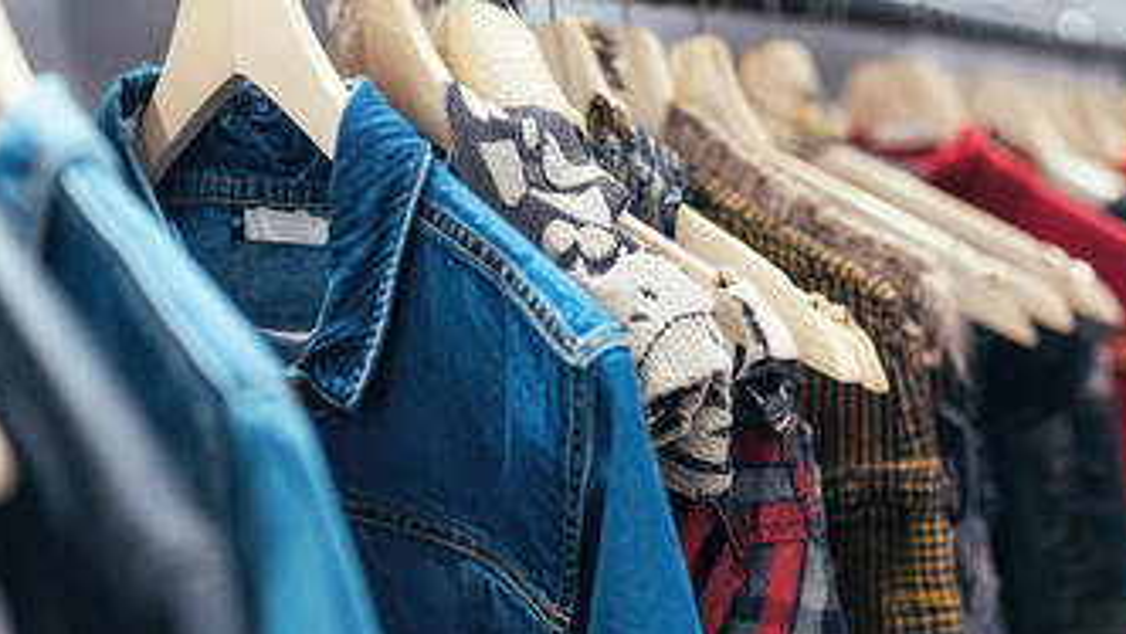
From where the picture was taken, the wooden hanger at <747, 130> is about 1426 mm away.
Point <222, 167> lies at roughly 1169 mm from the camera.
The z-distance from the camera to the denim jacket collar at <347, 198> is 1037 mm.
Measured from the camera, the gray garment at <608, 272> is 1043 mm away.
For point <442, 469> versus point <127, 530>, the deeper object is point <442, 469>.
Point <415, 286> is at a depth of 1041 mm.
